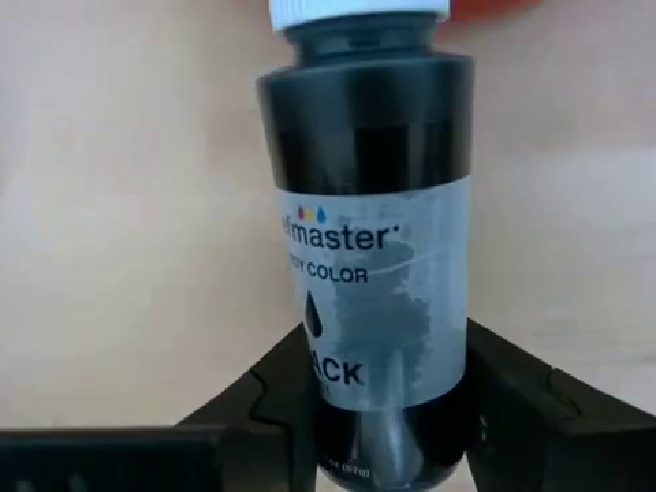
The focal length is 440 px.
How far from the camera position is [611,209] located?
104 mm

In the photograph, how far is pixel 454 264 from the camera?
0.07 metres

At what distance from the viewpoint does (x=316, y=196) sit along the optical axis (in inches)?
2.54

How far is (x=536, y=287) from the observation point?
109 mm

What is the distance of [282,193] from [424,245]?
0.02 m

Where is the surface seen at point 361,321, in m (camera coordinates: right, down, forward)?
(0.005, 0.012, 0.069)

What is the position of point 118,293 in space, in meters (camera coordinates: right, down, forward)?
(-0.054, 0.012, 0.116)

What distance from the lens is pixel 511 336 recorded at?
0.367 feet

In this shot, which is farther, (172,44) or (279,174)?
(172,44)

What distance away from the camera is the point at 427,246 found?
66 mm

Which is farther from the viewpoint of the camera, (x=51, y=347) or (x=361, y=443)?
(x=51, y=347)

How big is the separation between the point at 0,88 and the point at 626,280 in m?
0.16

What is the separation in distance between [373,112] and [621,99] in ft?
0.25

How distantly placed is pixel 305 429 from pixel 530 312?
0.07 metres

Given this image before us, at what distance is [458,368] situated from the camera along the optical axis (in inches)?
3.06

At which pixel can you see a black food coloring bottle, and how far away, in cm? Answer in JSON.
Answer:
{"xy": [369, 246], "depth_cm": 6.5}

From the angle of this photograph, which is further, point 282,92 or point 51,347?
point 51,347

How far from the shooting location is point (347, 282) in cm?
6.7
